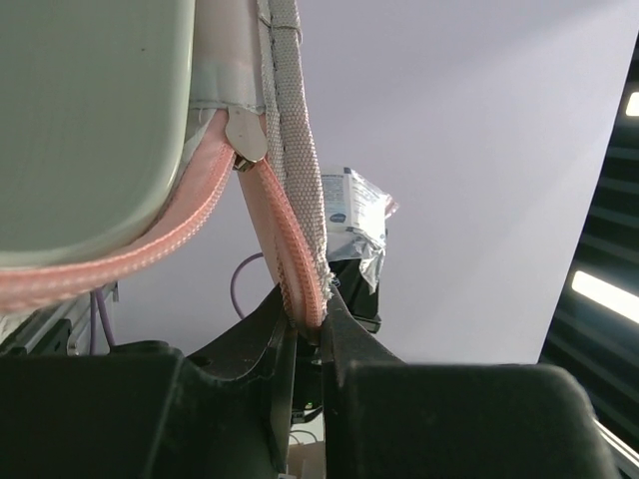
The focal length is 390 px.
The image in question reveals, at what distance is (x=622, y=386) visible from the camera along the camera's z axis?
7.168 ft

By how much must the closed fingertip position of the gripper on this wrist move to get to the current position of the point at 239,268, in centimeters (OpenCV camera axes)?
(-14.1, 2.5, 54.6)

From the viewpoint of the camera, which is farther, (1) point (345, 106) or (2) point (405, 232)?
(2) point (405, 232)

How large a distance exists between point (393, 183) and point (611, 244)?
6.985 ft

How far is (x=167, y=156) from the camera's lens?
3.25 inches

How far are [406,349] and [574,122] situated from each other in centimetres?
57.8

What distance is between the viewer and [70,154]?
0.260 ft

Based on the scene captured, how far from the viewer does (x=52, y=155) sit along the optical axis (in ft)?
0.258

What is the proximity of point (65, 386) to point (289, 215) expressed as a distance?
0.066 meters

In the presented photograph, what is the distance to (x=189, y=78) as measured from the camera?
0.089 meters

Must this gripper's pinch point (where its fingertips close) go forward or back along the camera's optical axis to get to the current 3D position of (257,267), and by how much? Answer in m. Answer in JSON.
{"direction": "forward", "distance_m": 0.564}

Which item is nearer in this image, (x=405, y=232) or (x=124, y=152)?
(x=124, y=152)

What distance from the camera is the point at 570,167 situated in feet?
2.618

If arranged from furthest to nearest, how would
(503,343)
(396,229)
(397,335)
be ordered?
(503,343) → (397,335) → (396,229)

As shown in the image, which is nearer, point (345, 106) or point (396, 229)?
point (345, 106)

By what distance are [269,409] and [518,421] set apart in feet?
0.198

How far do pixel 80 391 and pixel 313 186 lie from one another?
0.246 feet

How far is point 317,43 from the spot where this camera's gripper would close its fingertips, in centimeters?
58.0

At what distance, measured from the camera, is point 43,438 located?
0.100 feet

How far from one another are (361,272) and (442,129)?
1.631 ft

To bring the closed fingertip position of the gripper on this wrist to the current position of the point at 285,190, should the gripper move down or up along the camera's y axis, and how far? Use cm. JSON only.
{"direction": "up", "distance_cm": 3.2}

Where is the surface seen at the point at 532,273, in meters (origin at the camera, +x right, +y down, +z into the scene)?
(0.474, 0.067, 0.874)

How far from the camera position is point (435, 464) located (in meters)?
0.029

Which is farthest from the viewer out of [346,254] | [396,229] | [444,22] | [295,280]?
[396,229]

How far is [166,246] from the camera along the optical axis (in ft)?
0.233

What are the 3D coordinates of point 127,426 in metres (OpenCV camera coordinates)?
(-0.016, 0.015, 0.031)

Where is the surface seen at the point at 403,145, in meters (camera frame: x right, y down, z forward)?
(0.147, -0.179, 0.704)
